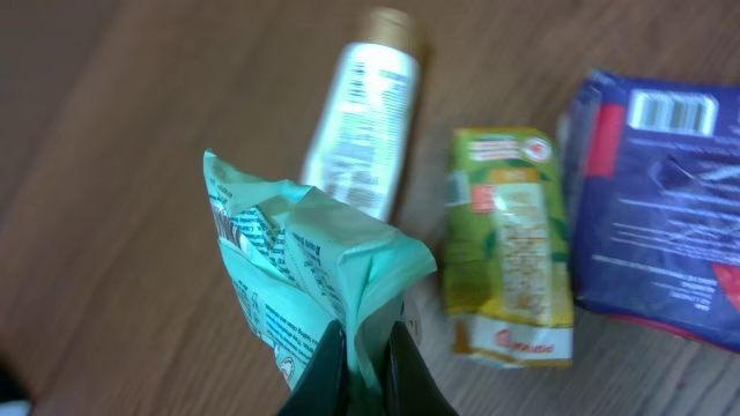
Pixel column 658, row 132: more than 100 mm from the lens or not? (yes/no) Yes.
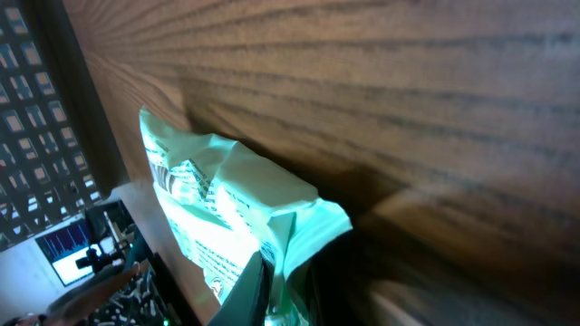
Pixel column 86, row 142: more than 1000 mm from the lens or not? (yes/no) No.
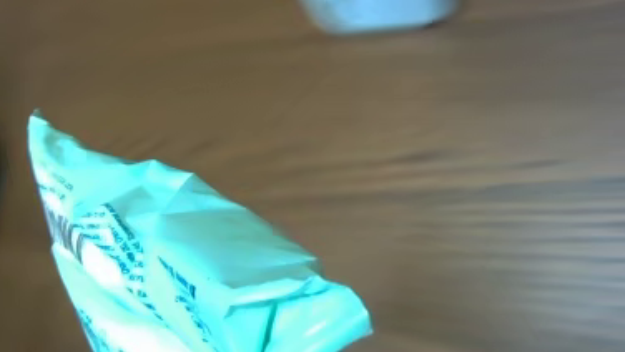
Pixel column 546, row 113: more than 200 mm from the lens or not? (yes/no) Yes.
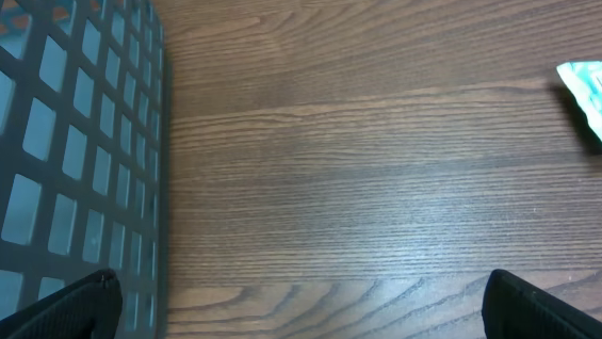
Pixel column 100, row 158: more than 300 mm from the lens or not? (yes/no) No.
